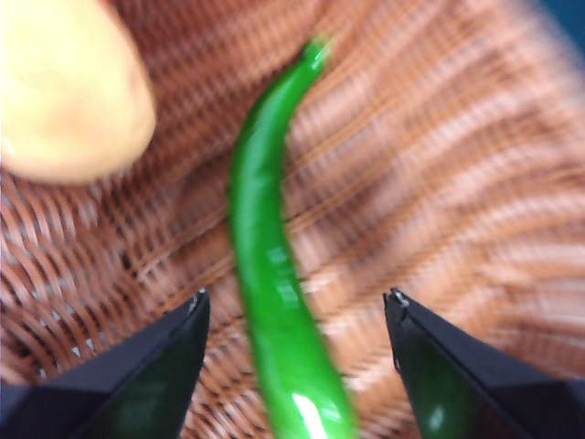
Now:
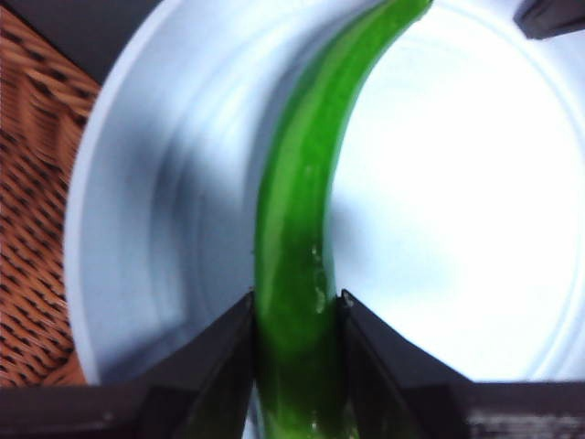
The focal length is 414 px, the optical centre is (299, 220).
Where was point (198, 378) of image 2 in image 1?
on the gripper
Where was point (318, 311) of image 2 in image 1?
moved
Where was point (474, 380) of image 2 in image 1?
on the gripper
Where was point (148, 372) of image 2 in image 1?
on the gripper
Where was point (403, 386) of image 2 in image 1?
on the gripper
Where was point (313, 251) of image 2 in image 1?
moved
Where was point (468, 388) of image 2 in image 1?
on the gripper
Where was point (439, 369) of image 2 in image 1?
on the gripper
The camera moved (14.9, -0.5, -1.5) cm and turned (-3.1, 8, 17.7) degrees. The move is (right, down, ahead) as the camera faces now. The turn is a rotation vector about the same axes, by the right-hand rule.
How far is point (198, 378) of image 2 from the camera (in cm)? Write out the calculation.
Match in image 1: it moves with the camera, so can't triangulate
Estimated depth ≈ 8.4 cm
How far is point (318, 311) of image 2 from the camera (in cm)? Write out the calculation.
Match in image 1: it moved, so can't triangulate
Estimated depth ≈ 11.6 cm
